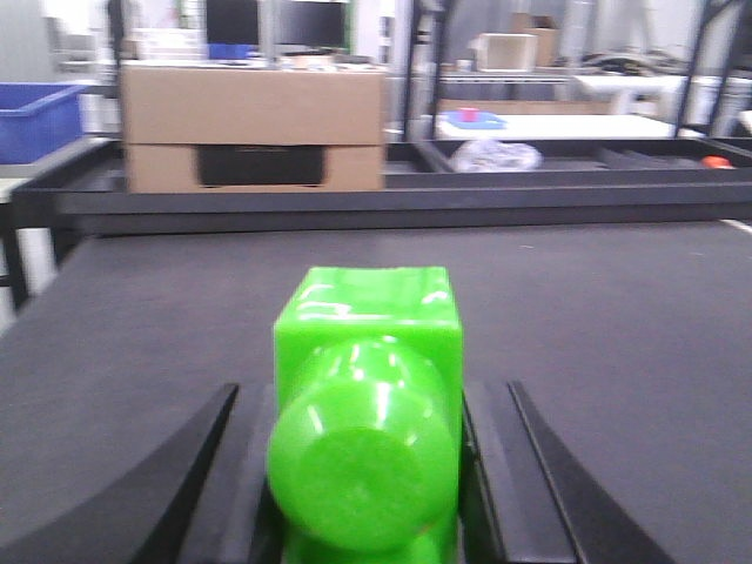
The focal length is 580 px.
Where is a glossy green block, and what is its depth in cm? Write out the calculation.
Pixel: (367, 388)
Edge pixels: (276, 415), (462, 415)
Size in the image = 462 − 276 = 186 px
Real size ≈ 3.1 cm
Depth = focal length × real size / size in the image = 580 × 3.1 / 186 = 9.7 cm
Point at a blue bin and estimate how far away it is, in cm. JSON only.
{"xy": [41, 118], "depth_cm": 150.5}
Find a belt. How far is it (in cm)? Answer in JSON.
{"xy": [610, 317], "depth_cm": 79.5}
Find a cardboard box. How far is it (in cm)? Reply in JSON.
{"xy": [253, 122], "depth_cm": 100.3}
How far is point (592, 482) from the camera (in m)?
0.090
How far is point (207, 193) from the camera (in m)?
1.005
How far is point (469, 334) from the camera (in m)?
0.745
